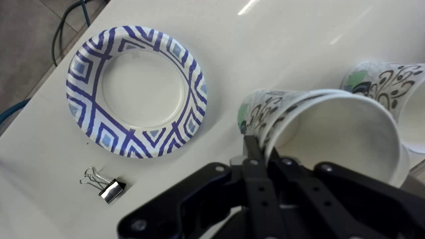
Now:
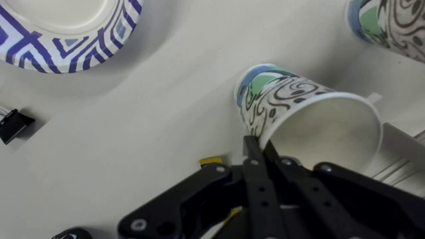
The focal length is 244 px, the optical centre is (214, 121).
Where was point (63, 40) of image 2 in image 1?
[149, 132]
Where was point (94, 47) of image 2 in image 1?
[173, 138]
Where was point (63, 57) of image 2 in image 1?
[153, 146]
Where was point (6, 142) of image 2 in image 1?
[108, 202]
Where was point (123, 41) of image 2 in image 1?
[193, 134]
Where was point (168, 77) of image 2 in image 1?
[218, 145]
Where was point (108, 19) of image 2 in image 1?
[178, 115]
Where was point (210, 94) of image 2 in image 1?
hidden
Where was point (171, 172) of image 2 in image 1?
hidden
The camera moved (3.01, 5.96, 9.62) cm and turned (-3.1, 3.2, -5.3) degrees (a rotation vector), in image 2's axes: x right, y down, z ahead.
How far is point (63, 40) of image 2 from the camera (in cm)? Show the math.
In image 1: (149, 132)
Lens distortion: small
Without the rotation = (149, 132) rotated by (3.1, -3.2, 5.3) degrees = (134, 112)
Disparity in y = 112 - 40 = 72 px
Pixels from centre = 112 - 121 = -9 px
Depth = (focal length * move down - pixels from centre * move ahead) / disparity = (244 * 5.96 - (-9) * 9.62) / 72 = (1454.24 - (-86.58)) / 72 = 1540.82 / 72 = 21.4 cm
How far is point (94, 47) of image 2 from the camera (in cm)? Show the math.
In image 1: (173, 138)
Lens distortion: small
Without the rotation = (173, 138) rotated by (3.1, -3.2, 5.3) degrees = (158, 120)
Disparity in y = 120 - 47 = 73 px
Pixels from centre = 120 - 121 = -1 px
Depth = (focal length * move down - pixels from centre * move ahead) / disparity = (244 * 5.96 - (-1) * 9.62) / 73 = (1454.24 - (-9.62)) / 73 = 1463.86 / 73 = 20.1 cm
